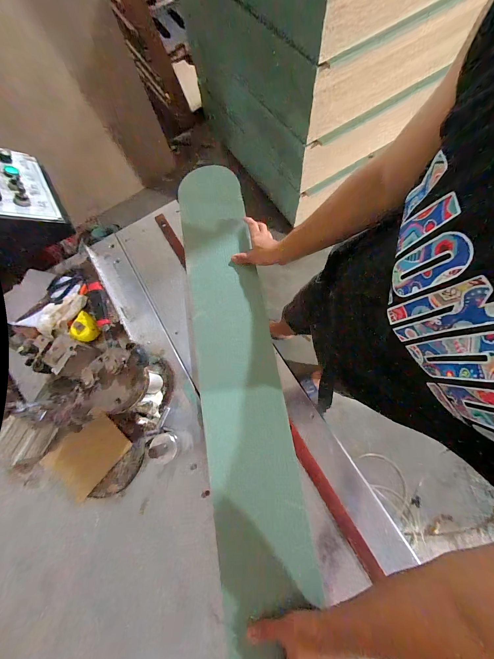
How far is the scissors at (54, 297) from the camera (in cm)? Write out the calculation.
Opposite edges: (16, 320), (82, 276)
Physical span across the view ≈ 22.7 cm
Span in the image = √((82 - 16)² + (320 - 276)²) = 79 px
Focal length ≈ 250 px
Distance = focal length × physical span / span in the image = 250 × 22.7 / 79 = 71.8 cm
